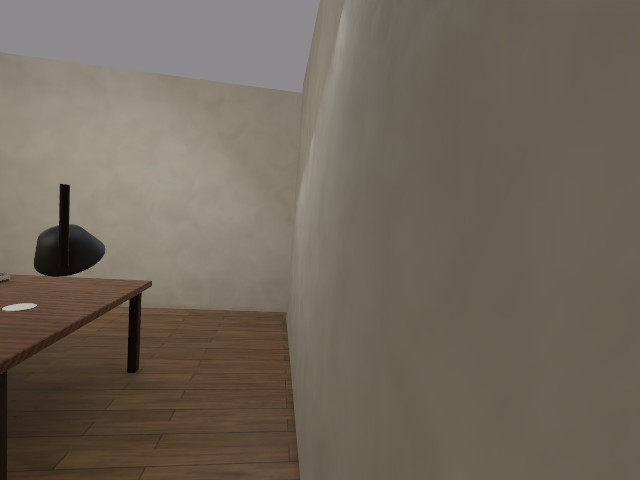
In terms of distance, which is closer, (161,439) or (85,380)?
(161,439)

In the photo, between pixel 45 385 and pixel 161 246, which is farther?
pixel 161 246

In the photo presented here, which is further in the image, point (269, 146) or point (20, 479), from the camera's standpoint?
point (269, 146)

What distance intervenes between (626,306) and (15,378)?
3.40 metres

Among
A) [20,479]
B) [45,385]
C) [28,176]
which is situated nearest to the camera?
[20,479]

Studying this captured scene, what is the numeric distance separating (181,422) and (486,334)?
2.25m

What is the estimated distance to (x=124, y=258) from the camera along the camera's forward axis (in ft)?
13.15

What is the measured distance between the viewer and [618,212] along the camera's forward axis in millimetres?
195

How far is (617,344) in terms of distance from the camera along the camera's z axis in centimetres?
19.0

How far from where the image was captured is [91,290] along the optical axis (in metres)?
2.16

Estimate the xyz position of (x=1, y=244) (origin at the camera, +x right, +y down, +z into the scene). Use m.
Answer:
(-3.910, 0.055, 3.802)

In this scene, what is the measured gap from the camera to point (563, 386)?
0.732 ft

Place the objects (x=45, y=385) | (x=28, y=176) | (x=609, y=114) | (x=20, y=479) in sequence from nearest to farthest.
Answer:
(x=609, y=114)
(x=20, y=479)
(x=45, y=385)
(x=28, y=176)

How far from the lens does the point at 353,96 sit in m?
0.97

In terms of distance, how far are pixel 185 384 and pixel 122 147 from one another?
3083 mm

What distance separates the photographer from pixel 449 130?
399 mm

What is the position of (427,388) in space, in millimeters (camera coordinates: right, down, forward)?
(142, 197, 410)

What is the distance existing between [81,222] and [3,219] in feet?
2.85

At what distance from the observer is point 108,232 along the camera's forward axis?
12.977 ft

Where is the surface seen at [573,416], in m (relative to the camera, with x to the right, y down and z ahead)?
(0.176, 0.122, 0.214)

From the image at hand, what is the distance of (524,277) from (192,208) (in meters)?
4.25

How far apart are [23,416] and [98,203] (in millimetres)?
2699

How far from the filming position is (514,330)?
271 millimetres
